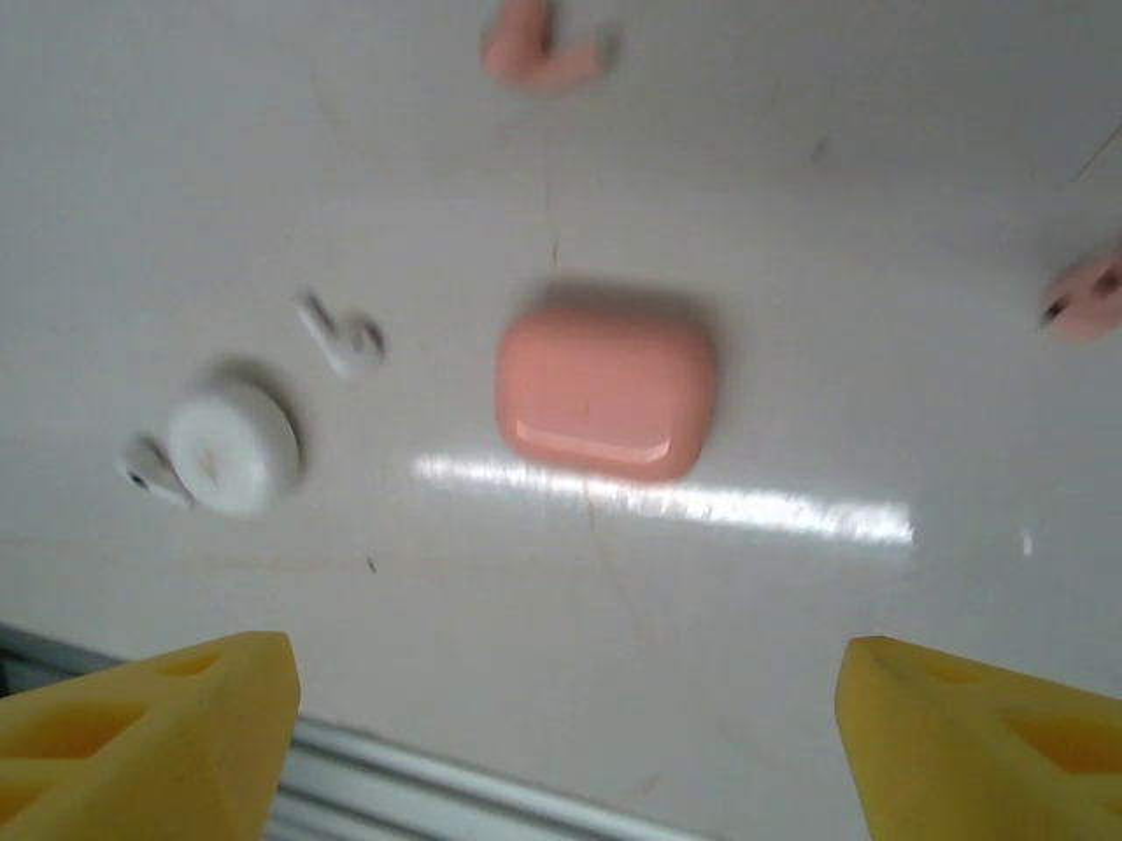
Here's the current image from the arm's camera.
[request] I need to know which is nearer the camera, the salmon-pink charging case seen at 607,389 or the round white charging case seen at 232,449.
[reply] The salmon-pink charging case.
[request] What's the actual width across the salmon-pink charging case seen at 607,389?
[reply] 0.060 metres.
